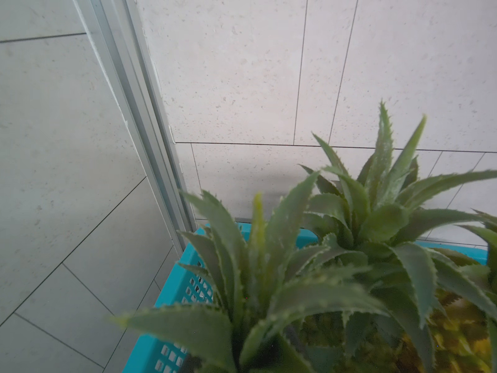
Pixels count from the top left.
With respect to the gripper tips, the lateral displacement of the teal basket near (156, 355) is 7.8 centimeters to the left.
To bring the jaws onto the teal basket vertically in the wrist view, the gripper should travel 10.1 centimeters down.
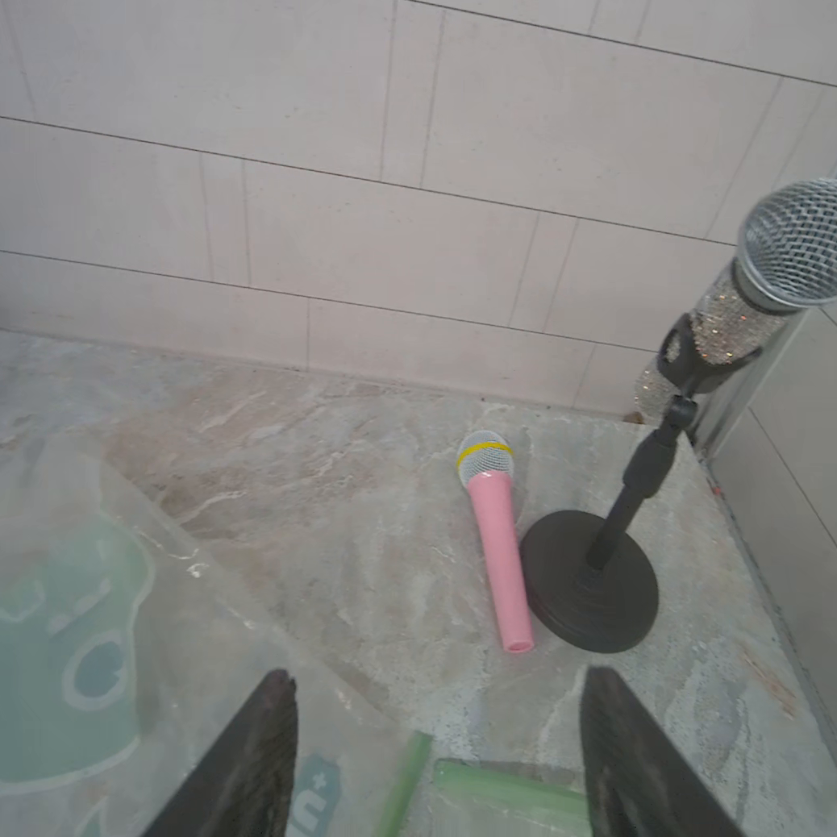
With respect to the gripper tips, the lateral displacement of the green zip strip near (415, 758) is 1.5 centimeters to the left.
To bring the jaws onto the green zip strip near (415, 758) vertically in the wrist view, the gripper should travel 25.7 centimeters down.
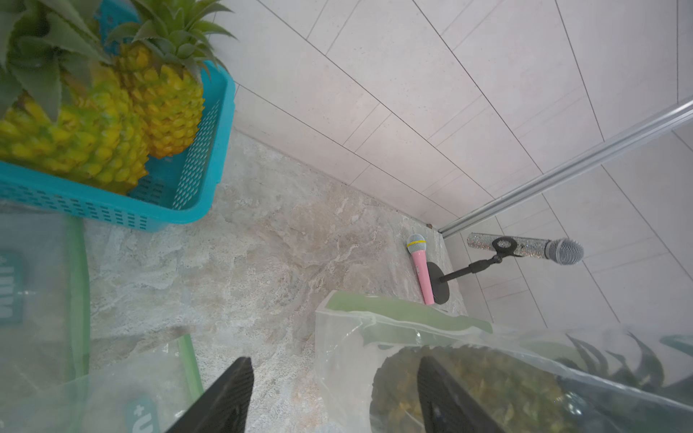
With respect to the gripper tips, the lateral displacement of the green zip strip near (186, 349) is 16.3 centimeters to the left.
To bring the jaws onto the plastic bag near (135, 396) vertically in the wrist view, the gripper should travel 14.6 centimeters down.
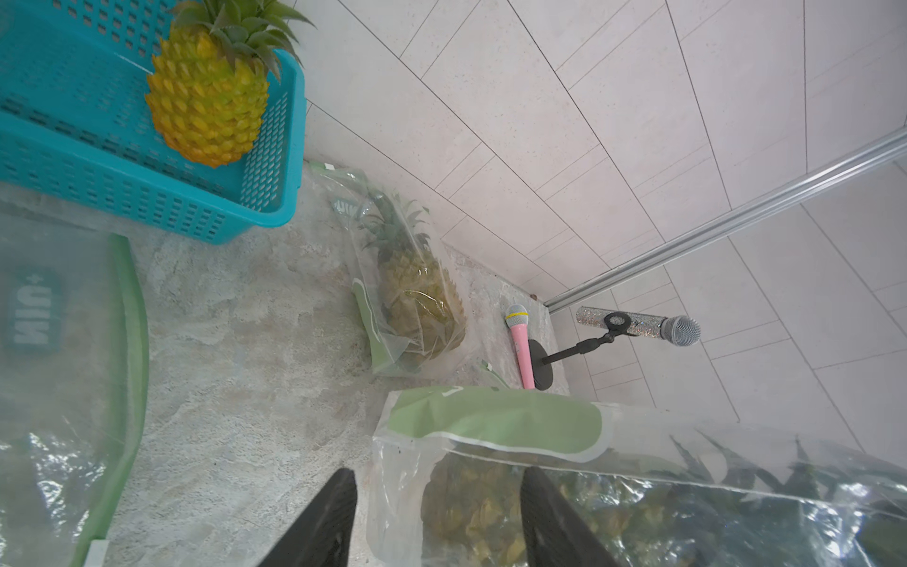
With respect to the gripper tips, the lateral displacement of the pineapple near (206, 99) is 22.2 centimeters to the left.
To bring the jaws onto the pineapple near (206, 99) vertically in the wrist view, the gripper should travel 11.0 centimeters up.
